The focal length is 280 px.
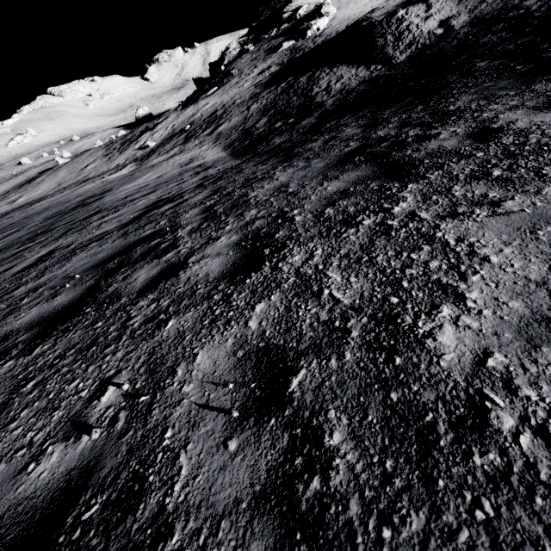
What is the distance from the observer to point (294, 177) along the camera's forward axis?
4.89 meters

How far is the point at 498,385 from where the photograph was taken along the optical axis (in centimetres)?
103

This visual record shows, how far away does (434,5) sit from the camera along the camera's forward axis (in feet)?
56.4

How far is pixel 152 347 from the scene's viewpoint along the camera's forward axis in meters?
1.91

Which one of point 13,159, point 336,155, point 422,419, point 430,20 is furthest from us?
point 13,159

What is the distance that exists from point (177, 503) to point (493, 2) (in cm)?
2350

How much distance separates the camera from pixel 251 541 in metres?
0.88

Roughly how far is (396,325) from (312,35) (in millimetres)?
46164

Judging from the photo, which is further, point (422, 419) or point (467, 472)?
point (422, 419)

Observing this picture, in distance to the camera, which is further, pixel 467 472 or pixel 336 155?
pixel 336 155

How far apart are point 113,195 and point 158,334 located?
13.0 metres

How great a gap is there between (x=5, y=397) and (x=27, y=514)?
1187 mm

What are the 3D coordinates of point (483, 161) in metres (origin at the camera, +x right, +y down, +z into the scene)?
(2.04, -1.12, 2.71)

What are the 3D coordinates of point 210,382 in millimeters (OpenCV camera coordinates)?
(-350, 578, 1484)

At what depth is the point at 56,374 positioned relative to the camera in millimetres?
2027

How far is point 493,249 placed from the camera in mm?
1638

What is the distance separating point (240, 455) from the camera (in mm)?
1116

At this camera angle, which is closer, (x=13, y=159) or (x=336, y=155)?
(x=336, y=155)

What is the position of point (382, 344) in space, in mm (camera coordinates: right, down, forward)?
(519, 336, 1335)

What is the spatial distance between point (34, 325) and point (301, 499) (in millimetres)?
3420

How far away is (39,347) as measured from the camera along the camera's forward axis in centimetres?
250

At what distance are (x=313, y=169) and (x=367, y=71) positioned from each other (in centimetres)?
1485

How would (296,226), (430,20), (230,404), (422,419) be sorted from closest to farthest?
(422,419) → (230,404) → (296,226) → (430,20)
